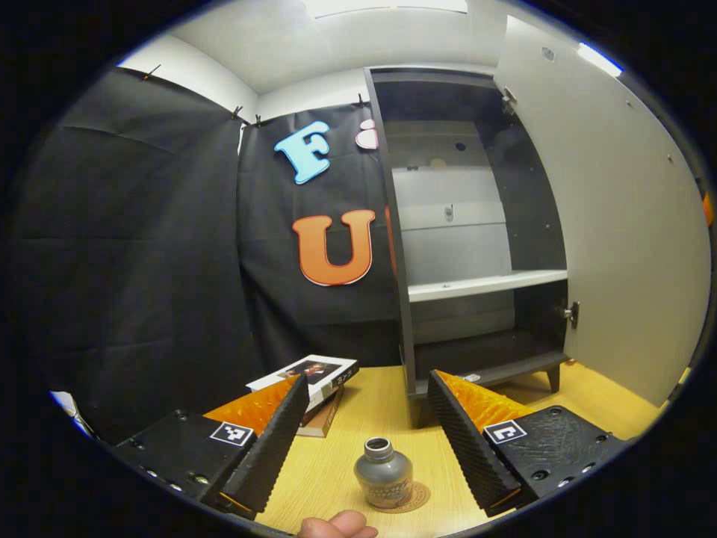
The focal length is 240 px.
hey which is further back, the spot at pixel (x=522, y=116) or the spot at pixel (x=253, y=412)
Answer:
spot at pixel (x=522, y=116)
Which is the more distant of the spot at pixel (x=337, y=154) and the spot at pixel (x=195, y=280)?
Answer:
spot at pixel (x=337, y=154)
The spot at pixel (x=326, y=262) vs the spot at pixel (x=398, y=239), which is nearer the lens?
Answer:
spot at pixel (x=398, y=239)
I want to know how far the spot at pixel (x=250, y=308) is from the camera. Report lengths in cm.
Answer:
85.9
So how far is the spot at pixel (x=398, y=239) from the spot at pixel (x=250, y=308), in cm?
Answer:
73.0
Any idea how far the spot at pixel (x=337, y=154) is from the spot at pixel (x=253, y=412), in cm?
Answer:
101.7
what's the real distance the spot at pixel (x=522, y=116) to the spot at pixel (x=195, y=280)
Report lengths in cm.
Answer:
109.5
